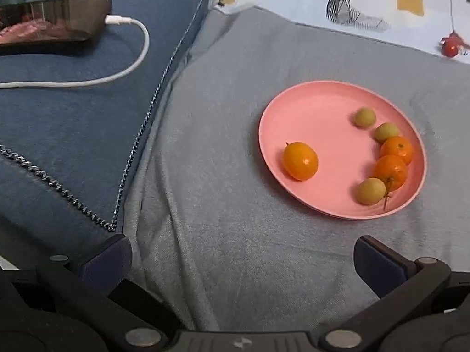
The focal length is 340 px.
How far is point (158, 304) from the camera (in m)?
0.28
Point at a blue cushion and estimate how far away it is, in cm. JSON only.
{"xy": [70, 106], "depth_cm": 24.1}
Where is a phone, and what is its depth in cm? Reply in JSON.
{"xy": [34, 25], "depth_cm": 25.3}
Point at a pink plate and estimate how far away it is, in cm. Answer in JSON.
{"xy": [291, 115], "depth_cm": 41.2}
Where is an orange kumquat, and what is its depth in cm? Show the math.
Position in the image: (300, 160)
Edge pixels: (299, 141), (299, 181)
Size in the image = 181 - 141 = 40 px
True size ~ 4.1 cm
Depth = focal length * true size / size in the image = 340 * 4.1 / 40 = 34.8 cm
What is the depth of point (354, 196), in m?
0.35
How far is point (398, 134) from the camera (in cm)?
38.9
